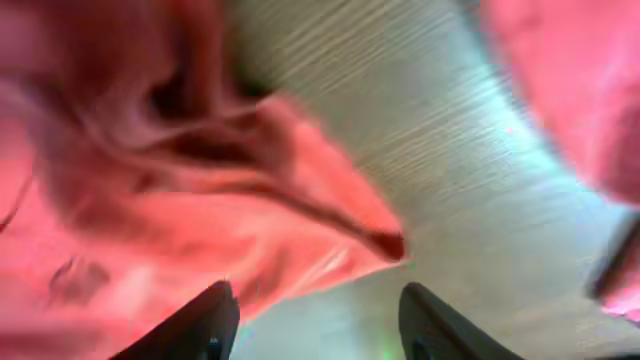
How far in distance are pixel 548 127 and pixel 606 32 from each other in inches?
1.22

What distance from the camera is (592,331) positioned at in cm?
20.5

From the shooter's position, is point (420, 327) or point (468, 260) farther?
point (468, 260)

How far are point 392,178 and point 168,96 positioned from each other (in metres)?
0.094

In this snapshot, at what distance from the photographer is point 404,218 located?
15.3 centimetres

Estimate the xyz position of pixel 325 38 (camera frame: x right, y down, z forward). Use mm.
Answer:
(3, -46, 105)

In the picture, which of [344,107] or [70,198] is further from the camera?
[70,198]

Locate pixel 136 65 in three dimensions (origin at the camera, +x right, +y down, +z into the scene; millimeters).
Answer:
(-63, -40, 112)

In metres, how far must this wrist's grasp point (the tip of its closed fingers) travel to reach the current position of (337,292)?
0.105

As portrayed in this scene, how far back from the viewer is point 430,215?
15.1cm

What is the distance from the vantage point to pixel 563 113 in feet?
0.353

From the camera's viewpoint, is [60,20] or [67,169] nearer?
[60,20]

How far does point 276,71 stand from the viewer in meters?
0.113

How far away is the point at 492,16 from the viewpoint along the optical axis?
0.301 ft

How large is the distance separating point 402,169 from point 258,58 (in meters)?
0.072

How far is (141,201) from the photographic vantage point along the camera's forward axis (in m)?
0.149

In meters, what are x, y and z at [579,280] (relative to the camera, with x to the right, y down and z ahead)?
(0.143, 0.055, 0.174)

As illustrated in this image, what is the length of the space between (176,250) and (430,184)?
0.417 ft

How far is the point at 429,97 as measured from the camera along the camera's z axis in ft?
0.380

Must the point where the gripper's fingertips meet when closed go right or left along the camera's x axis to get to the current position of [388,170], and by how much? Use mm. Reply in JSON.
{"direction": "right", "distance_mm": 30}

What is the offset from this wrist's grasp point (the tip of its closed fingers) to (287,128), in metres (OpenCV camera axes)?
(-0.011, -0.054, 0.031)

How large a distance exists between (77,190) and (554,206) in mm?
214

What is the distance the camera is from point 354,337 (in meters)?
0.228

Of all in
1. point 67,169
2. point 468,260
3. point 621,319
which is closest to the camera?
point 67,169

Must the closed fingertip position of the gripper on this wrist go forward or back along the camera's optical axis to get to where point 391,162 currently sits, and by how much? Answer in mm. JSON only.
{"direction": "forward", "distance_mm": 39}

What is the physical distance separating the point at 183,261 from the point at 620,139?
19.1 centimetres

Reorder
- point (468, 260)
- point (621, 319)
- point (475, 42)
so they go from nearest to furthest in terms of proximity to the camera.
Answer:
point (475, 42) < point (468, 260) < point (621, 319)
